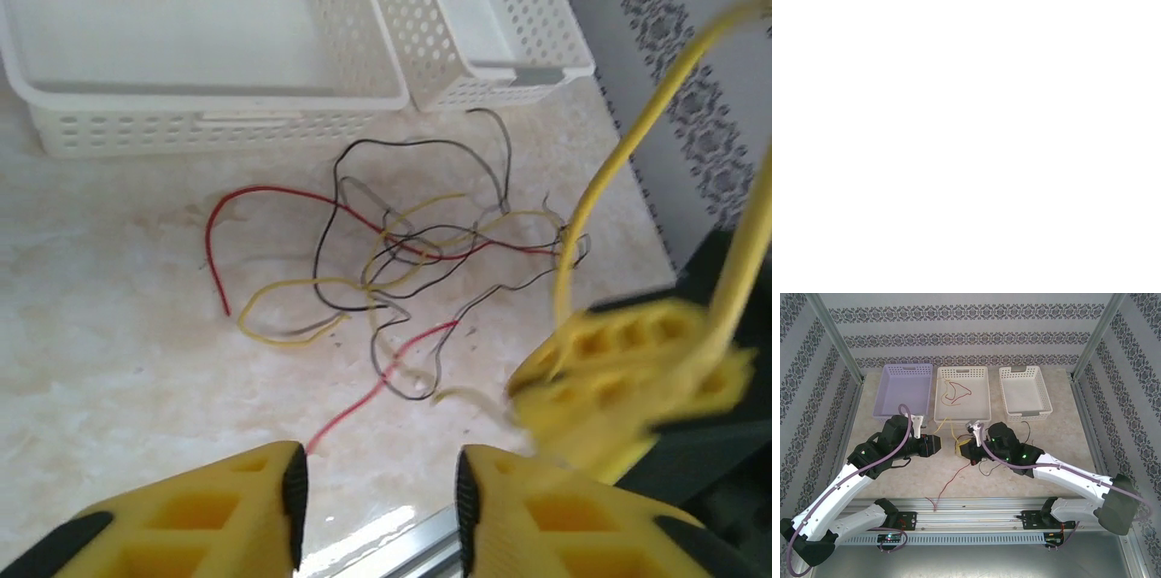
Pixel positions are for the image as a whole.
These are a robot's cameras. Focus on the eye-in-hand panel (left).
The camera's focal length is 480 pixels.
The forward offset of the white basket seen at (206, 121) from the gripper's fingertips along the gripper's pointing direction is 258mm.
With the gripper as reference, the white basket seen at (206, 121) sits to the left.
